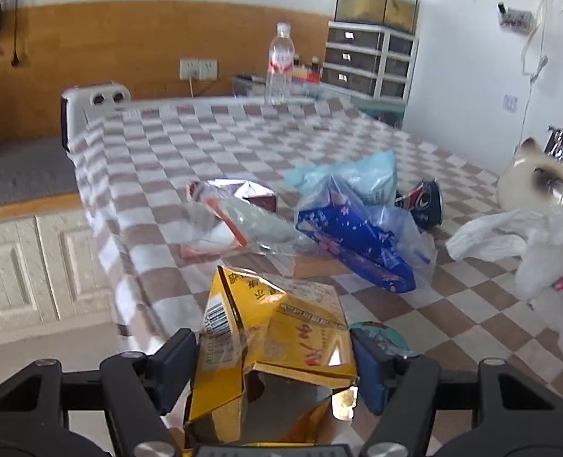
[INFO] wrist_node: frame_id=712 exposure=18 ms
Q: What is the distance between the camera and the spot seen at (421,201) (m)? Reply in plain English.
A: Looks like 0.406m.
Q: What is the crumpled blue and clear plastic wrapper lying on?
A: On the checked tablecloth
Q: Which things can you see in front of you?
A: I can see a yellow package, some plastic wrappers, a dark can, a clear bottle, a checked tablecloth and a drawer unit.
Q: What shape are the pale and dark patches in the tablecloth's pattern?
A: The patches are four-sided, like the squares of a checkerboard.
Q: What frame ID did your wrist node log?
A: The logged frame ID is 712.
